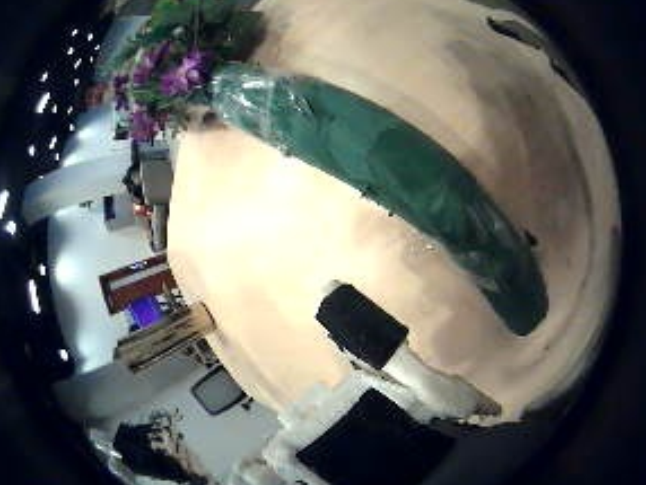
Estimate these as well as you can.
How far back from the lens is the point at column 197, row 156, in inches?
About 8.8 in from the camera.
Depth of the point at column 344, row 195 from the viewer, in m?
Depth: 0.121 m.
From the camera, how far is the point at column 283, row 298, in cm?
The point at column 283, row 298 sits about 19.3 cm away.
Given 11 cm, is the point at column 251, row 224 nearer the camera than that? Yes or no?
no
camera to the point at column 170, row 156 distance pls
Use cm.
Roughly 193.7 cm from the viewpoint.
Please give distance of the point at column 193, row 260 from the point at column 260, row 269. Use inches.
~11.4 in
